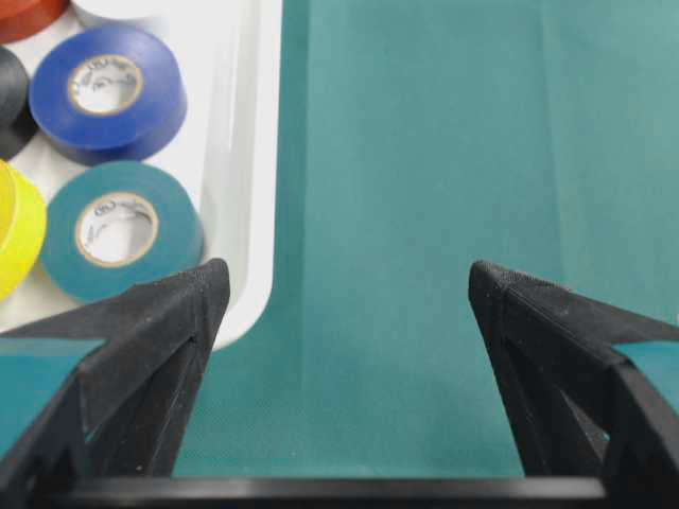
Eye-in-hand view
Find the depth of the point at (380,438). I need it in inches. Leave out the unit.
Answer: 11.1
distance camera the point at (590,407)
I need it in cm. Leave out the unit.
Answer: 10.2
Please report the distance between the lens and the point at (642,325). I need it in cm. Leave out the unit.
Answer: 11.3
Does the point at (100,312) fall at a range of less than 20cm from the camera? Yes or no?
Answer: Yes
